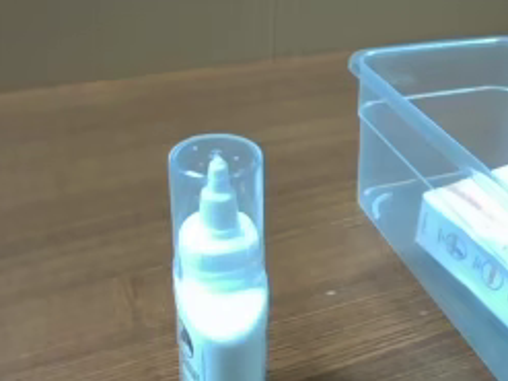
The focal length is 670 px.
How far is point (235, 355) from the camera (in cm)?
21.2
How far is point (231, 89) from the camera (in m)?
0.583
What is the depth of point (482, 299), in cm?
32.0
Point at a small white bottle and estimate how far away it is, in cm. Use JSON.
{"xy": [216, 180], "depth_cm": 20.1}
